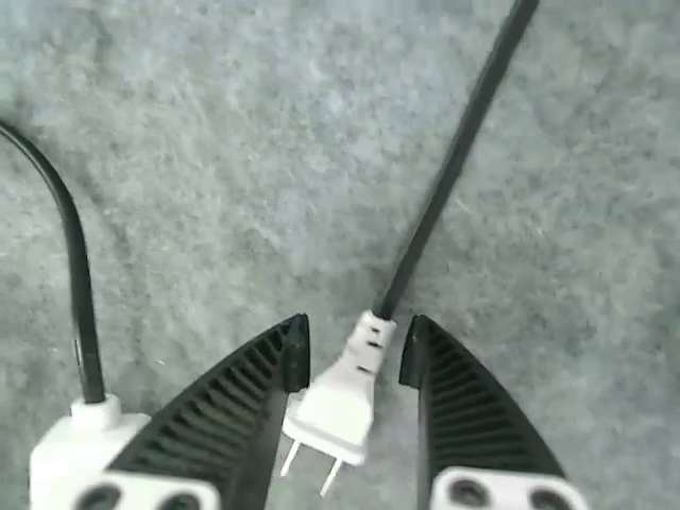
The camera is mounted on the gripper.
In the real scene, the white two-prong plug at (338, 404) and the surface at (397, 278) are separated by 0.04 metres, point to point.
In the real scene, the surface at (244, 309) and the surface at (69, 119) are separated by 0.09 metres, point to point.
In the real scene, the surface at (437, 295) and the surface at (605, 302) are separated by 0.05 metres, point to point.
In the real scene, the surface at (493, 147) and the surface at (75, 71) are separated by 0.14 metres, point to point.
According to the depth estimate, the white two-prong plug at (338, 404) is 0.14 metres from the camera.
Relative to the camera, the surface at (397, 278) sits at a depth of 0.15 metres.
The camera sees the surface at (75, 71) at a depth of 0.16 metres.
